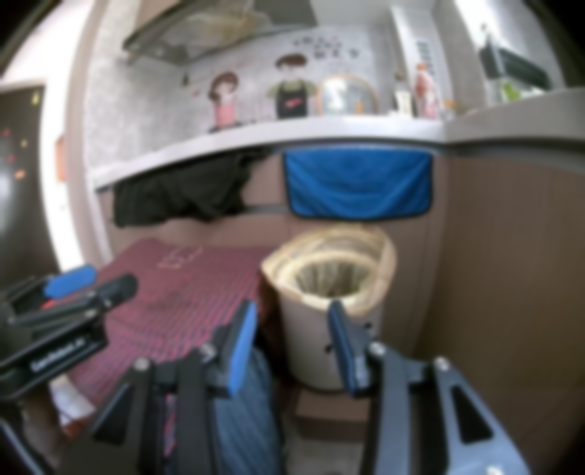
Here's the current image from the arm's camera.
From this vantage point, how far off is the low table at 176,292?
Approximately 0.432 m.
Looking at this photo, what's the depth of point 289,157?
Approximately 0.516 m.
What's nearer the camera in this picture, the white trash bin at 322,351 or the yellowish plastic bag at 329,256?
The white trash bin.
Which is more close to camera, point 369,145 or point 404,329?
Point 369,145.
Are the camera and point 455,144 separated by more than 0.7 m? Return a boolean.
False
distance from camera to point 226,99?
Approximately 1.018 m.
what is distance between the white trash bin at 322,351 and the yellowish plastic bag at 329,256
Approximately 0.240 m.
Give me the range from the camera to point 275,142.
Approximately 0.502 m.
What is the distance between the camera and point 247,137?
Approximately 0.505 m.
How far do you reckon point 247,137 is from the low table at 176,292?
Approximately 0.403 m.
